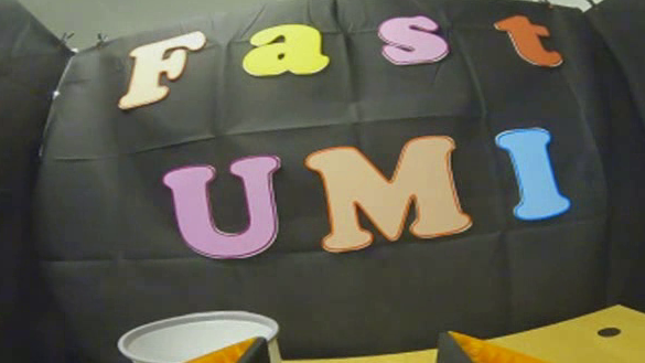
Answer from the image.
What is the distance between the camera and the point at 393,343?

53.4 centimetres.

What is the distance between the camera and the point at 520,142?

56.5 centimetres.

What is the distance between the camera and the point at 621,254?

53.0 centimetres.

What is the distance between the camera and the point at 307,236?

56.4 centimetres.

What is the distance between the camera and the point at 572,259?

53.3 centimetres.

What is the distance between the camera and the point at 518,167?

56.0 centimetres.

